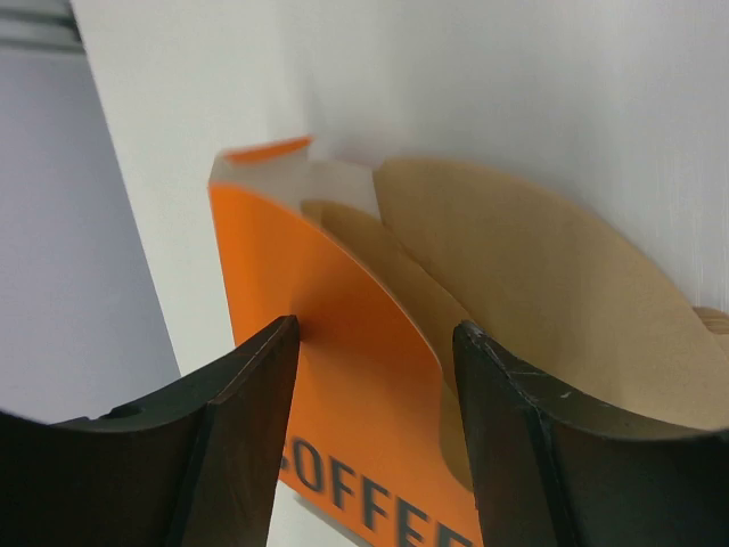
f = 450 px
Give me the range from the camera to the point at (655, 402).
133 mm
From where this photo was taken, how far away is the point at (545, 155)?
137 mm
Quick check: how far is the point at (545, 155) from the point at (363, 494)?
128 mm
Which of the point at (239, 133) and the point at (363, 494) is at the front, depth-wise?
the point at (363, 494)
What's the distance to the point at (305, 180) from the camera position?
154 mm
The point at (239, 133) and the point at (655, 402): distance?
209 mm
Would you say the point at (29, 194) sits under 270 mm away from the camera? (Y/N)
N
